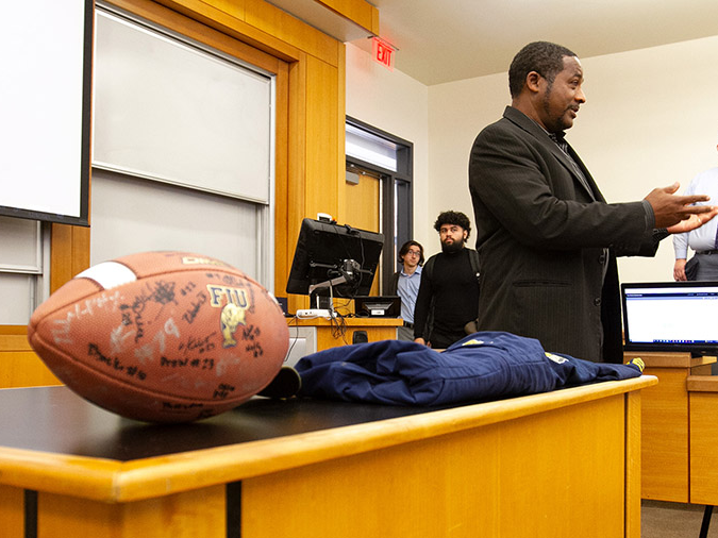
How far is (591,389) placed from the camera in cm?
101

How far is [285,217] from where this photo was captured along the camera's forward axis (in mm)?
5302

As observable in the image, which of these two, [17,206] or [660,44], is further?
[660,44]

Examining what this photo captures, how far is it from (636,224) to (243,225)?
395 centimetres

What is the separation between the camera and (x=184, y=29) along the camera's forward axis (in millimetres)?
4614

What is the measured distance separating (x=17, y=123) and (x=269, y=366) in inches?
129

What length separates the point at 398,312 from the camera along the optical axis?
423cm

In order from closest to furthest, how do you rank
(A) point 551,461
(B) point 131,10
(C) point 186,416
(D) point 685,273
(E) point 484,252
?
(C) point 186,416
(A) point 551,461
(E) point 484,252
(B) point 131,10
(D) point 685,273

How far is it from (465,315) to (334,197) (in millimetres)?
1446

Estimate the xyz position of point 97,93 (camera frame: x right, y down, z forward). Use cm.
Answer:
(-139, -94, 413)

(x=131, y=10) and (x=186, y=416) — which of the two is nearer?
(x=186, y=416)

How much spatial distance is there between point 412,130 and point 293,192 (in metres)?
2.92

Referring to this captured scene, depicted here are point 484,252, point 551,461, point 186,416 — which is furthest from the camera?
point 484,252

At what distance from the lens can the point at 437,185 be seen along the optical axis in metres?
8.11

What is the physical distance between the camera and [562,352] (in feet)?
5.48

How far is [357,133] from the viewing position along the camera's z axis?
709 centimetres

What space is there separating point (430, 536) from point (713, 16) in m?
6.74

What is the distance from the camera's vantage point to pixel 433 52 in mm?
7271

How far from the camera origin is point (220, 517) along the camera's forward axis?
1.68 feet

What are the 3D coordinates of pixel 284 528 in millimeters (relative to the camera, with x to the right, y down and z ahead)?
(-55, 193, 565)

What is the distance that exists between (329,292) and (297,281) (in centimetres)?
17

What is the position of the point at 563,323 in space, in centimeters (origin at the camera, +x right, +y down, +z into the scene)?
(46, 12, 168)

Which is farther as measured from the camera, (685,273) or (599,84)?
(599,84)
